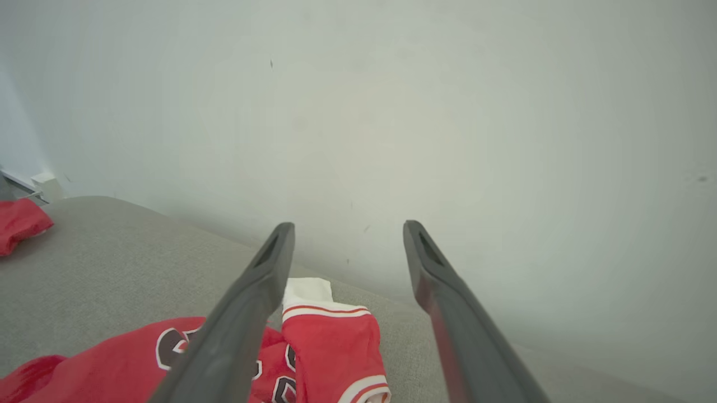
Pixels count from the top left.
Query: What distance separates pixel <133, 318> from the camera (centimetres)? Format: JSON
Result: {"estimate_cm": 27}
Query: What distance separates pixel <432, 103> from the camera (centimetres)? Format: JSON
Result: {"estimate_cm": 35}
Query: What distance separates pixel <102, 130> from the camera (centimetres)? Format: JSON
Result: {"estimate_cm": 55}
